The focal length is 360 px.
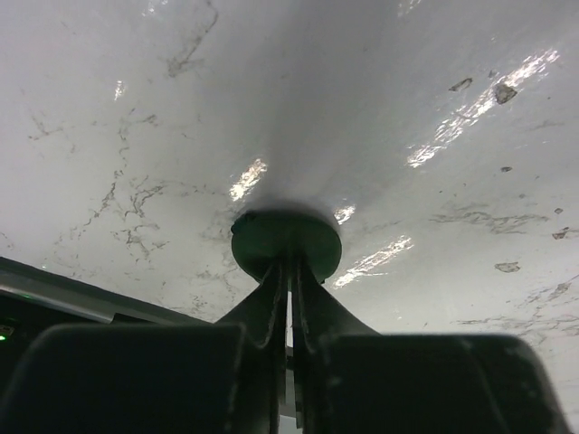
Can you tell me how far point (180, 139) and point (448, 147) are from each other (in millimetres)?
79

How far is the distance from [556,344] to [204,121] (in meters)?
0.231

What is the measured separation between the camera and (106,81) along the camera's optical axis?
0.307 feet

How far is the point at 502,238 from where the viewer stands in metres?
0.133

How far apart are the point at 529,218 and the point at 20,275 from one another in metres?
0.231

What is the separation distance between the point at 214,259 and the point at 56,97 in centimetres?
8.5

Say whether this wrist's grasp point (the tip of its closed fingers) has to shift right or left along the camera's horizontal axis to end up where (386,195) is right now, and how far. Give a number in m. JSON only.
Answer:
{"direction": "right", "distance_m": 0.033}

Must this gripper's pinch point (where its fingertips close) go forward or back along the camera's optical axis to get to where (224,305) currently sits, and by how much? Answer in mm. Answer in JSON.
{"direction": "forward", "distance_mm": 41}

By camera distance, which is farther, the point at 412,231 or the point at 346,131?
the point at 412,231

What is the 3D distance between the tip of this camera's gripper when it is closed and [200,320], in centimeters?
9.0

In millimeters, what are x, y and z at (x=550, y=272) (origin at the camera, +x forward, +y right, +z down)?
(149, 109, 23)

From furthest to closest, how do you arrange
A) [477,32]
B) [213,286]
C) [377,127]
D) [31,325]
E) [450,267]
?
[31,325], [213,286], [450,267], [377,127], [477,32]

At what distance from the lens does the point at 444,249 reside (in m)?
0.141

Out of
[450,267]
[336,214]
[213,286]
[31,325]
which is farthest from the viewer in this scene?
[31,325]

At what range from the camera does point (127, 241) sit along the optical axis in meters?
0.150

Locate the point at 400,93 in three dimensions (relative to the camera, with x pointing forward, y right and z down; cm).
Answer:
(9.1, 2.7, -3.2)

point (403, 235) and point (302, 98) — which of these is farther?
point (403, 235)

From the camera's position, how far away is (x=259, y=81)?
0.091 m

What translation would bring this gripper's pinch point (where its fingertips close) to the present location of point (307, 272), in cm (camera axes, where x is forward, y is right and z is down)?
(-2.9, 0.6, 0.0)

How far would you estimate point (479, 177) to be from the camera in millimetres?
111

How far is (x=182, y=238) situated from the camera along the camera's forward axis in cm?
14.5

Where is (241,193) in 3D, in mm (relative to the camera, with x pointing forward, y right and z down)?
(123, -19, -8)

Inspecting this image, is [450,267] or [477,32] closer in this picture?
[477,32]

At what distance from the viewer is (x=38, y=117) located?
10.3 centimetres

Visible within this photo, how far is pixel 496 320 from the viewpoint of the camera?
18.6cm

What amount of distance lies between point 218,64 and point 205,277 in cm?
10.7

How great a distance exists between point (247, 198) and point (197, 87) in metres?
0.043
